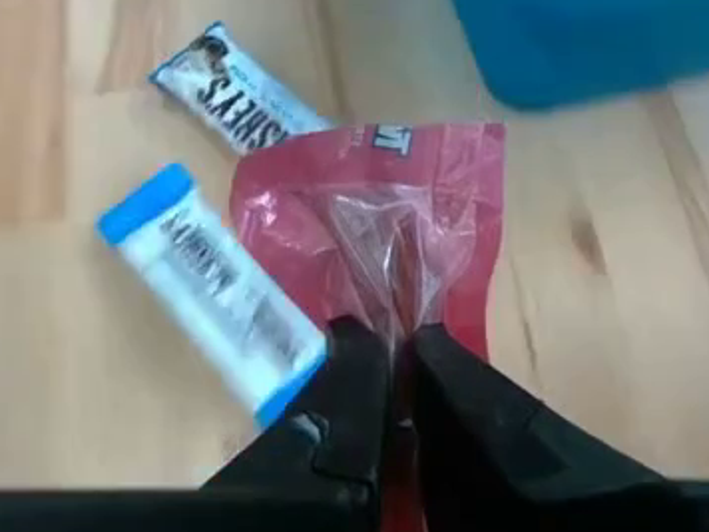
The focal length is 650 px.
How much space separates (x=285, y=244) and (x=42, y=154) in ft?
0.502

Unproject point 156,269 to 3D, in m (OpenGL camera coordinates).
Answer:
(-0.062, -0.001, -0.202)

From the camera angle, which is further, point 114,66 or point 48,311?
point 114,66

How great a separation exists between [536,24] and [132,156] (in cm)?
14.1

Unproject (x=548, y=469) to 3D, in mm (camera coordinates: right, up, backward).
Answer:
(18, -19, -62)

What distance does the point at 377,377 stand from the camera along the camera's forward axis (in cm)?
8.4

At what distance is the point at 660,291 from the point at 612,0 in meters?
0.093

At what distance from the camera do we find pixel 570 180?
22.4 cm

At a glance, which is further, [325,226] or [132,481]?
[132,481]

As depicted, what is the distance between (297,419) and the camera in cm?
7.1

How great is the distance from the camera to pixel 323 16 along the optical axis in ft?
0.813

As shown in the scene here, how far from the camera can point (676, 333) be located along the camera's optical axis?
207 mm

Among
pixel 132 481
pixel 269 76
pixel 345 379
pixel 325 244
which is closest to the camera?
pixel 345 379

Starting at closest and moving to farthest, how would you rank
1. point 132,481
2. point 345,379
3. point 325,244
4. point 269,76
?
point 345,379 → point 325,244 → point 132,481 → point 269,76

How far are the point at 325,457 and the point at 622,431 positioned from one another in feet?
0.528

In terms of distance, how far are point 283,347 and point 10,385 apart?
0.087 meters

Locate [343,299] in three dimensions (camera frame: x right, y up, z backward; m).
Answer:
(-0.002, -0.006, -0.109)

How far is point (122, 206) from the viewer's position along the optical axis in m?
0.210

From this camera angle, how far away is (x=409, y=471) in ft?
0.310

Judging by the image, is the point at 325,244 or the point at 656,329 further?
the point at 656,329

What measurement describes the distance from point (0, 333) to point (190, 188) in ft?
0.250

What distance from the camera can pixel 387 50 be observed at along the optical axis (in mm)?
242

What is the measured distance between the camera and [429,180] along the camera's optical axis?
0.380 ft
